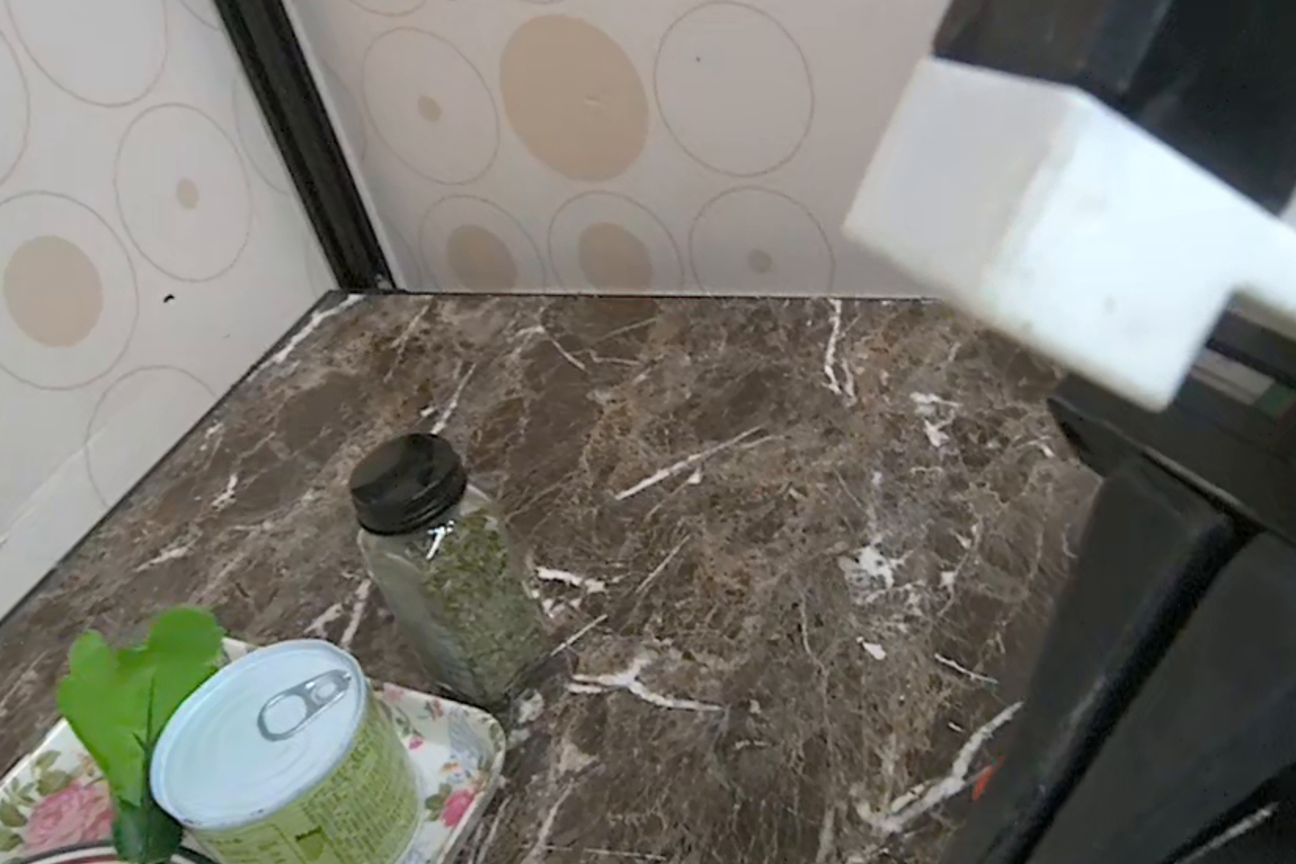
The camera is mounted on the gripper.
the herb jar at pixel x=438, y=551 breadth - 2 inches
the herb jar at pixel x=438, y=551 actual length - 4 inches
